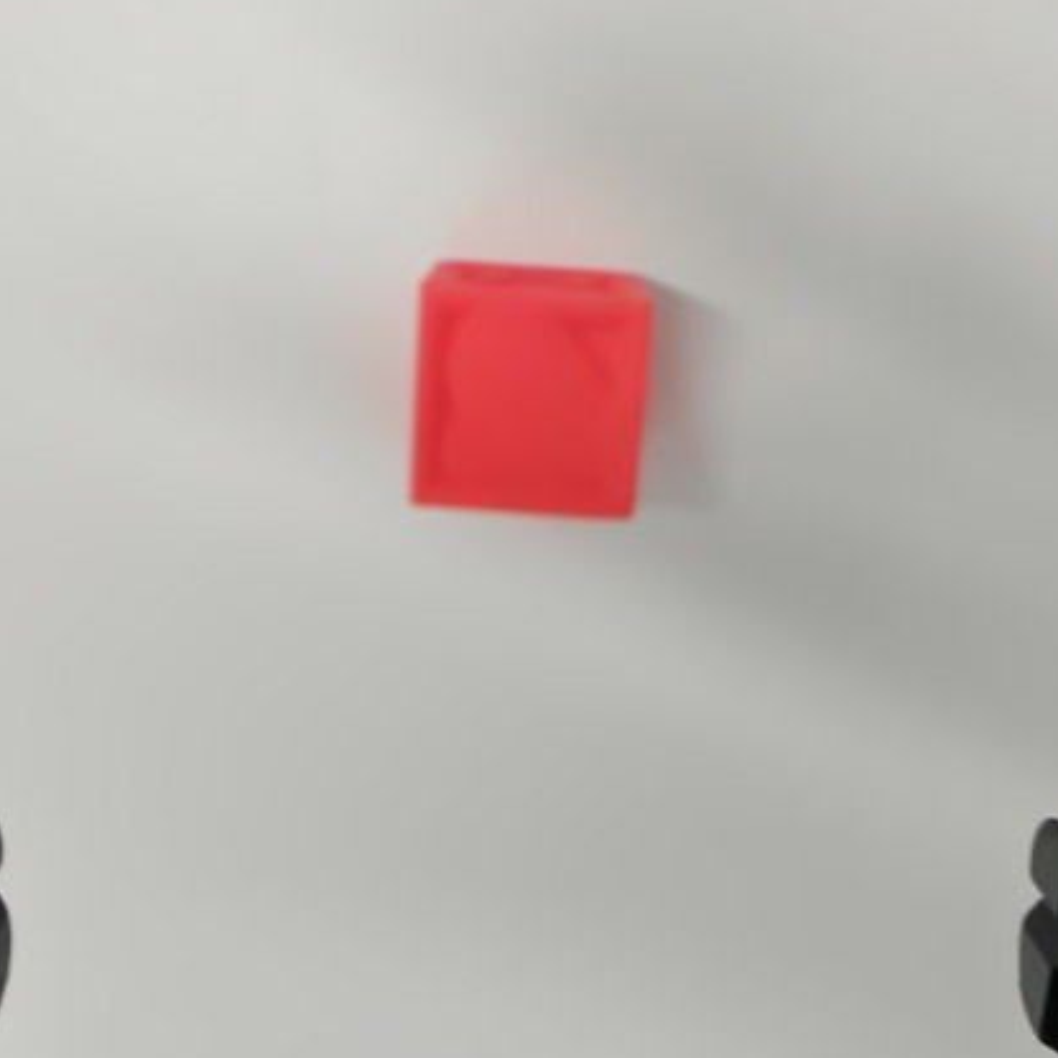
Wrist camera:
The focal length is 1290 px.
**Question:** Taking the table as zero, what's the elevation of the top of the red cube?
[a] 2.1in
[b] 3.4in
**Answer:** [a]

